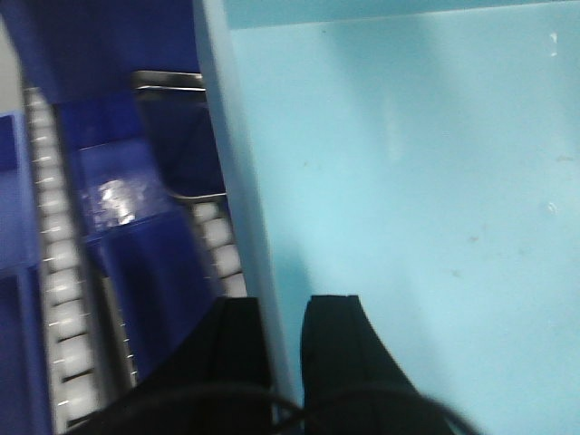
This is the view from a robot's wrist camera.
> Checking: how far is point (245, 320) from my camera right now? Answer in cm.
Approximately 10.0 cm.
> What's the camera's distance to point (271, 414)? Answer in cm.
Point (271, 414) sits about 7.9 cm away.
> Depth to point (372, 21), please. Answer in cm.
About 22.8 cm from the camera.
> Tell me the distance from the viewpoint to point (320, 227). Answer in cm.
Maybe 19.5 cm.
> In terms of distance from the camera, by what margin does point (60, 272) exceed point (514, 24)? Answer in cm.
Around 19.6 cm, I think.
